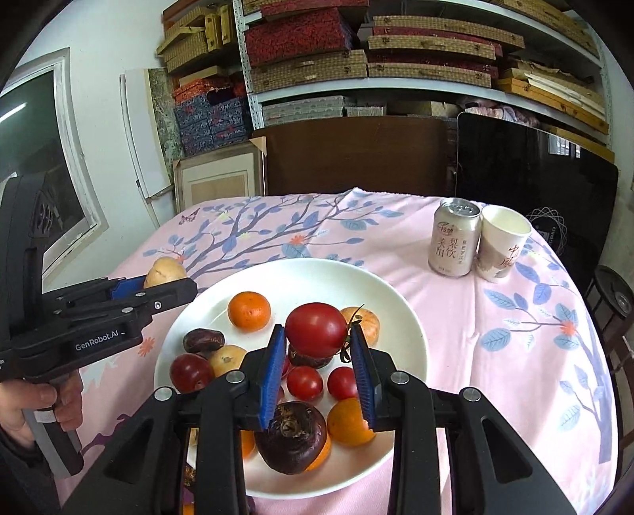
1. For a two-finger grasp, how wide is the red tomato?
About 1.3 in.
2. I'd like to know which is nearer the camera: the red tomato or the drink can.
The red tomato.
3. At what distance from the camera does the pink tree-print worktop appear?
About 8.7 in.
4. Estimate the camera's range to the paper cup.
About 8.9 in.
